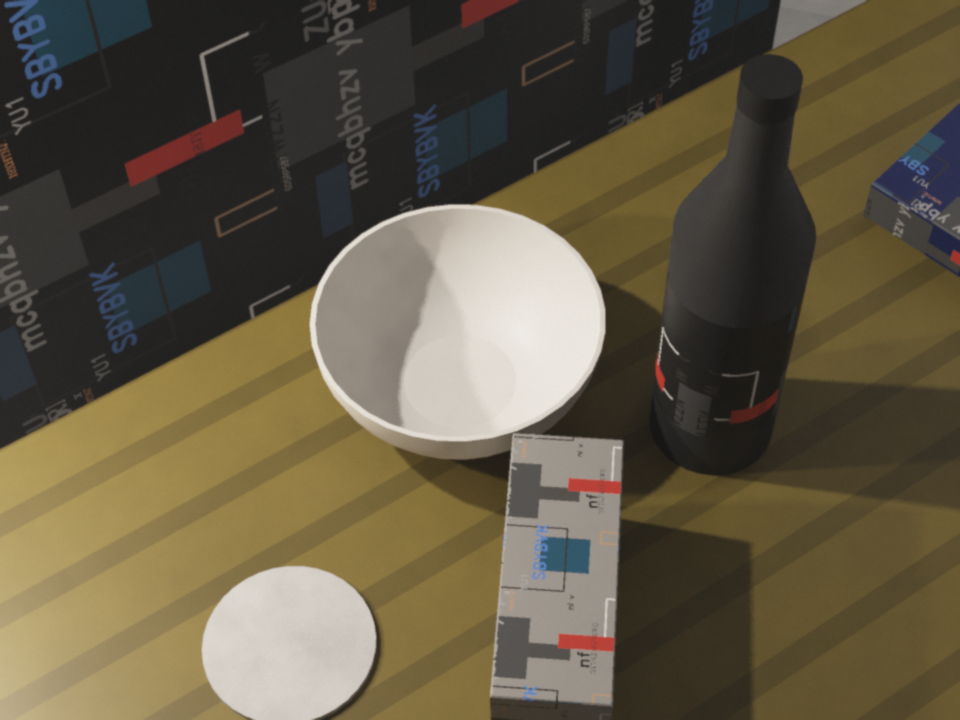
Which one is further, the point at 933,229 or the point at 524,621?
the point at 933,229

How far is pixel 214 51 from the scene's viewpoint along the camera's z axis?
130.1 centimetres

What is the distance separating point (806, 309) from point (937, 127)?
0.16m

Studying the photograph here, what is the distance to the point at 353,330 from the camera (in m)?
1.09

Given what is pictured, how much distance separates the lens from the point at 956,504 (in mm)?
1040

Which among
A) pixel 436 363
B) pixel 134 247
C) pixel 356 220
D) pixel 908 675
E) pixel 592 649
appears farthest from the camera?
pixel 356 220

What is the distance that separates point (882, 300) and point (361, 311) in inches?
13.34

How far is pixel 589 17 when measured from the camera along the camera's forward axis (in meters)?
1.54

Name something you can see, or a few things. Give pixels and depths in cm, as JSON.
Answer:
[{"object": "coaster", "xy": [289, 645], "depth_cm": 98.7}, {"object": "bottle", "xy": [735, 286], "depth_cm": 90.4}]

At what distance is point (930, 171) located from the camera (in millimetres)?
1150

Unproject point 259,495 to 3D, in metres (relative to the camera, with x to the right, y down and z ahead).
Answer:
(-0.133, 0.082, 1.050)

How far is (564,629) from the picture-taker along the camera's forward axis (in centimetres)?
90.0

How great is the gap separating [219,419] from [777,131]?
41.6 centimetres

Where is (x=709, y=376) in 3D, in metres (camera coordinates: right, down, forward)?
(0.129, 0.009, 0.973)

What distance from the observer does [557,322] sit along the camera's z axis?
3.581 feet

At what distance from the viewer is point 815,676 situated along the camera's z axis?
97.6cm

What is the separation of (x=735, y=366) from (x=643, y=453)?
12.3 cm

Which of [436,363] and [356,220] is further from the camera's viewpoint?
[356,220]
